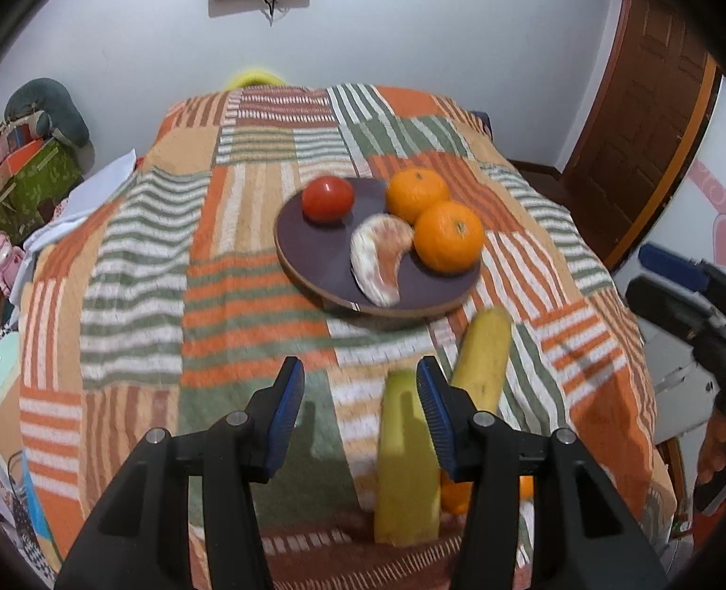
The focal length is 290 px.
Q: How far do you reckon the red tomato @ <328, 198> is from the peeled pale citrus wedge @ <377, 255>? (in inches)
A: 2.9 inches
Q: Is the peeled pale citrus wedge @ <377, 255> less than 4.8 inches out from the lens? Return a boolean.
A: false
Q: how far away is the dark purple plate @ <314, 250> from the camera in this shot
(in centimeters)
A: 24.4 centimeters
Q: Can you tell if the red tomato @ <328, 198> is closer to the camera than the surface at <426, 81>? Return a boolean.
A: true
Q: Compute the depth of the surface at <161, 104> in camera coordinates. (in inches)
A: 32.6 inches
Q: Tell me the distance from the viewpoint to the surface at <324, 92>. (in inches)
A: 19.2 inches
